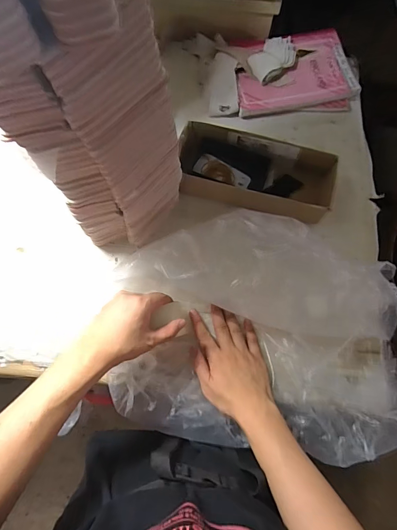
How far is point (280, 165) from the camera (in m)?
0.586
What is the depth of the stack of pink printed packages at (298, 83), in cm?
71.2
